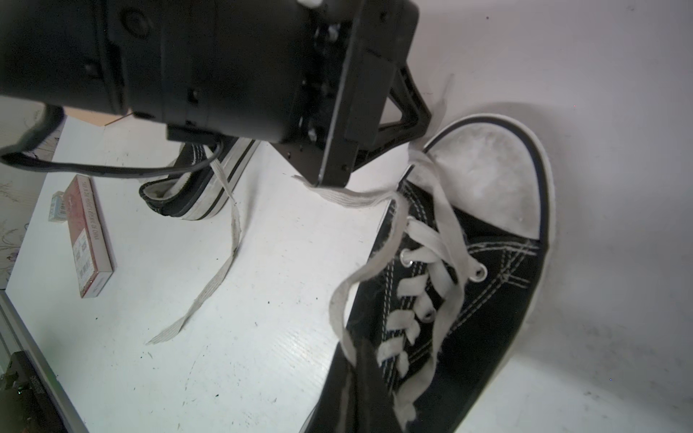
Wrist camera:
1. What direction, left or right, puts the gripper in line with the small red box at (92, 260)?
Going by the photo, left.
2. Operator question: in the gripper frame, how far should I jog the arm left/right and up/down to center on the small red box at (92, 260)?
You'd move 33.6 centimeters to the left and 10.3 centimeters down.
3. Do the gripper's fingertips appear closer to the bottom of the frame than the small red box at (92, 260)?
Yes.
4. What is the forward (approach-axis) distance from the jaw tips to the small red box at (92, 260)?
Roughly 19.4 centimeters ahead of the tips.
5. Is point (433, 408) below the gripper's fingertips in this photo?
Yes.
